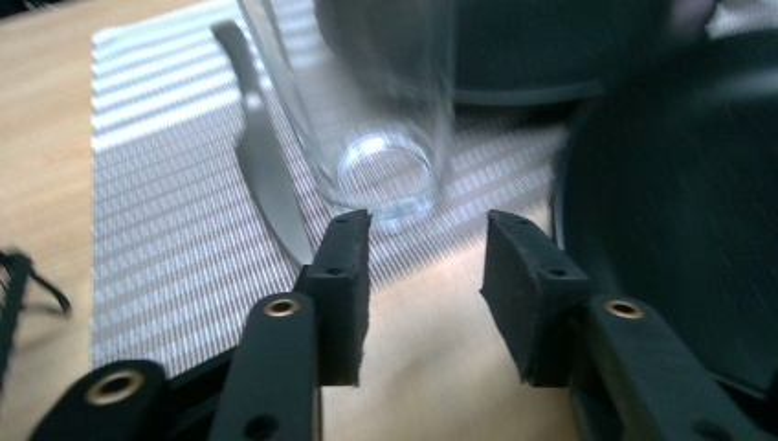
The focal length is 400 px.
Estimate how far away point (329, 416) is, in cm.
12.3
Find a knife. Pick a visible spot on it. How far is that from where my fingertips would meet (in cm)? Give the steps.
Where the fingertips would meet: at (427, 245), depth ≈ 11.2 cm
Knife: at (266, 166), depth ≈ 19.2 cm
Forward = object depth - fingertip depth = 19.2 - 11.2 = 8.0 cm
Right of the fingertips ≈ -7.0 cm
Down from the fingertips ≈ -3.3 cm
Total distance = √(forward² + right² + down²) = √(8.0² + (-7.0)² + (-3.3)²) = 11.1 cm
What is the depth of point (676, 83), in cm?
14.9
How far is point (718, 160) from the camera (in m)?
0.14
